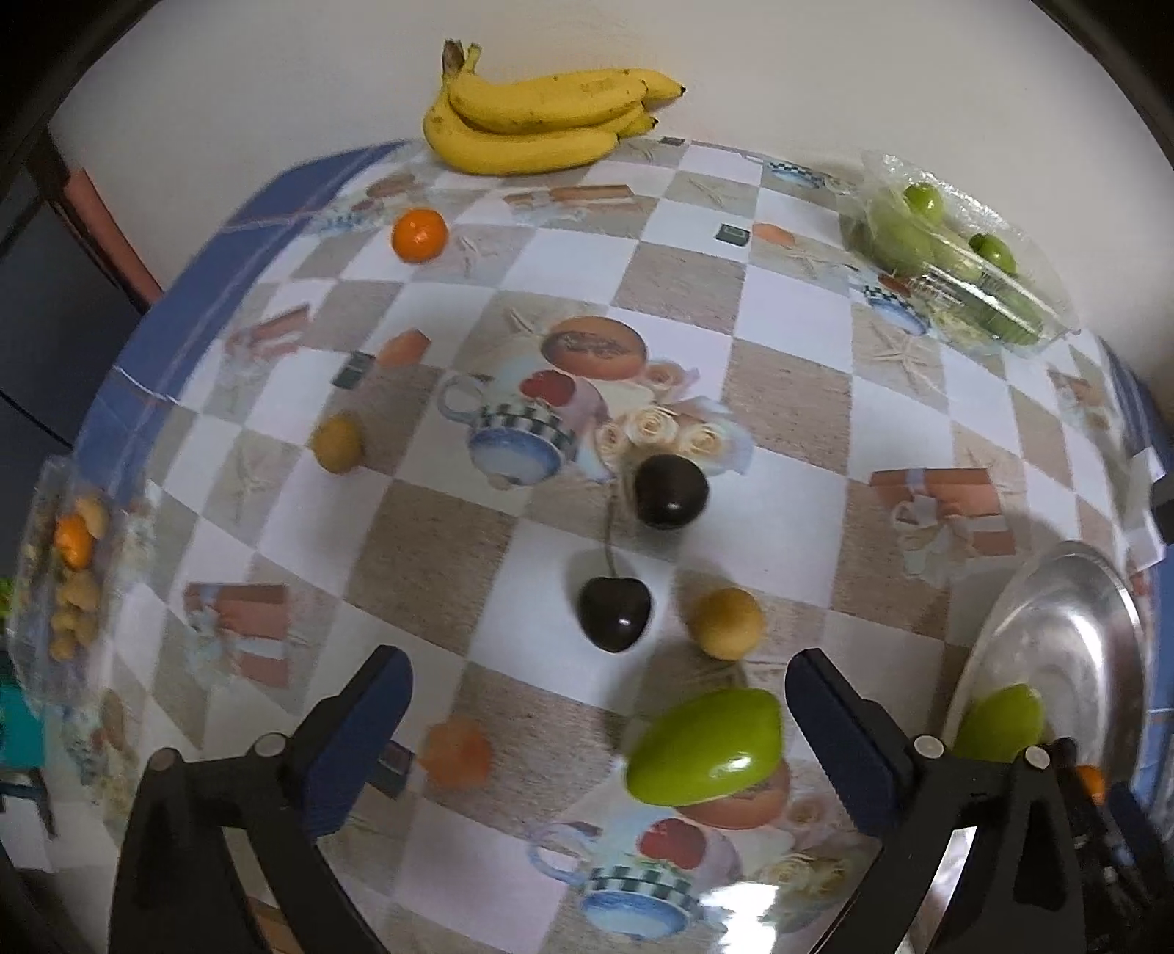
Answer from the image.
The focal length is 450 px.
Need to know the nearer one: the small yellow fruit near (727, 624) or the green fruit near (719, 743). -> I'd say the green fruit.
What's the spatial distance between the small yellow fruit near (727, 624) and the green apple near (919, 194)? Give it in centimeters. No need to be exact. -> My estimate is 36 centimeters.
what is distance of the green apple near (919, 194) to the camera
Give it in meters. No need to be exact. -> Looks like 0.21 meters.
